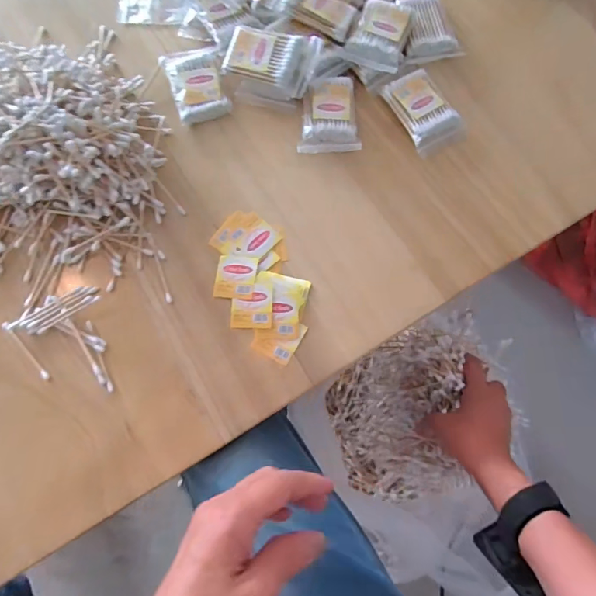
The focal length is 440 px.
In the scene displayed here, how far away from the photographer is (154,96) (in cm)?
48.9

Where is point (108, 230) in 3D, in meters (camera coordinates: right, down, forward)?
(-0.187, -0.066, 0.438)

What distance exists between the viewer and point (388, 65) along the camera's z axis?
474 mm

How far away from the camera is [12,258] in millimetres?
438

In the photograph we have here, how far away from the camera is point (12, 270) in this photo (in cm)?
43.5

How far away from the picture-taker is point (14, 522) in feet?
1.23

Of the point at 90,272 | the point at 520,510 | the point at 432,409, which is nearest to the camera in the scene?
the point at 520,510

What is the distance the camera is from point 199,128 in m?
0.48

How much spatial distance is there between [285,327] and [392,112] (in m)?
0.26

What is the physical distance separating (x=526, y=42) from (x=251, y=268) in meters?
0.41

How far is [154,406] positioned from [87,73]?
33.0 centimetres

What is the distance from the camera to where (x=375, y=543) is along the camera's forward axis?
0.68 m

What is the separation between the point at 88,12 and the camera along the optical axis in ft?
1.76

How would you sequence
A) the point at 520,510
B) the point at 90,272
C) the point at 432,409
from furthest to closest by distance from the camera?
the point at 432,409, the point at 90,272, the point at 520,510

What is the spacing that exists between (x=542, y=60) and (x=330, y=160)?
0.909ft

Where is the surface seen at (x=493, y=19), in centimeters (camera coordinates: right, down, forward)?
(23.1, -32.9, 52.4)

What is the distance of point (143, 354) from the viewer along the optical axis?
0.41 metres

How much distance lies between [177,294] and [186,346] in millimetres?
52

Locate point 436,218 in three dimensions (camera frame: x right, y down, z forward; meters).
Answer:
(0.141, -0.081, 0.452)

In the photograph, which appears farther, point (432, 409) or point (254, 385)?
point (432, 409)

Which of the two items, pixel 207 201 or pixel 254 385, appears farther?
pixel 207 201

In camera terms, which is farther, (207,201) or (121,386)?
(207,201)

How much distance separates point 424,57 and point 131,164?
0.34m
